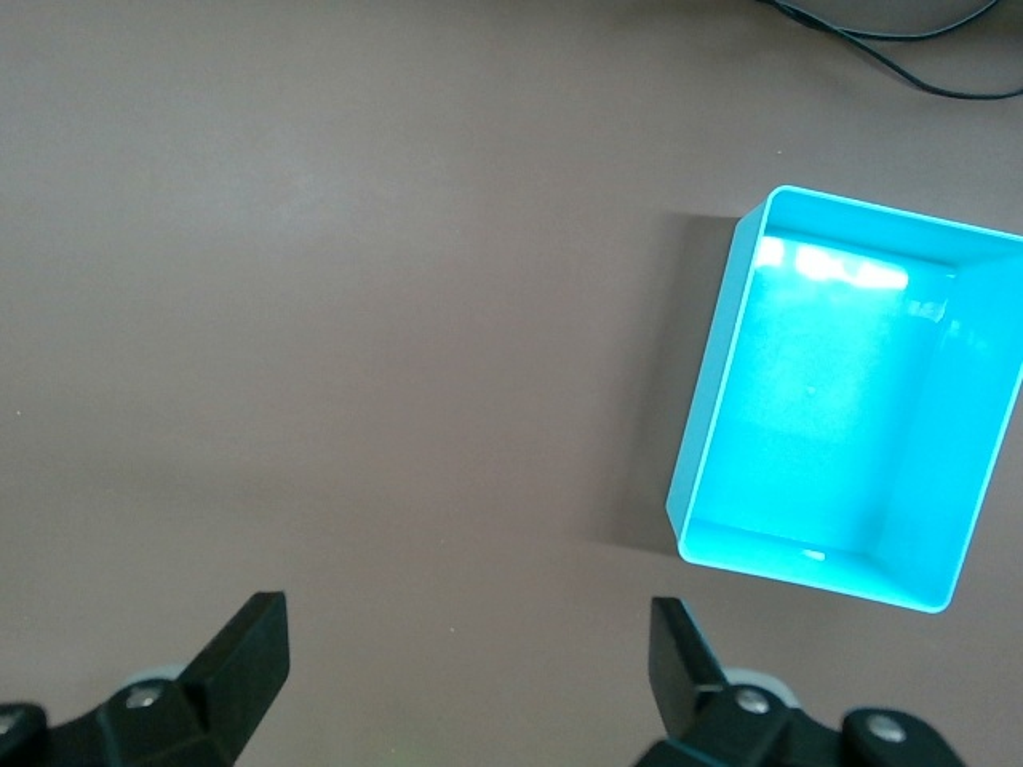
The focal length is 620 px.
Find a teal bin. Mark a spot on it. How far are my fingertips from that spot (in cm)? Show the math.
Where the fingertips would meet: at (474, 611), depth ~ 16.4 cm
Teal bin: at (857, 387), depth ~ 60.4 cm
Forward = object depth - fingertip depth = 60.4 - 16.4 = 44.0 cm
Right of the fingertips ~ 34.7 cm
Down from the fingertips ~ -5.8 cm
Total distance = sqrt(forward**2 + right**2 + down**2) = sqrt(44.0**2 + 34.7**2 + (-5.8)**2) = 56.3 cm
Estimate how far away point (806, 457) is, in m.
0.61
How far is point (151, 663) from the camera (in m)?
0.66
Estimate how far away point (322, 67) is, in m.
0.58
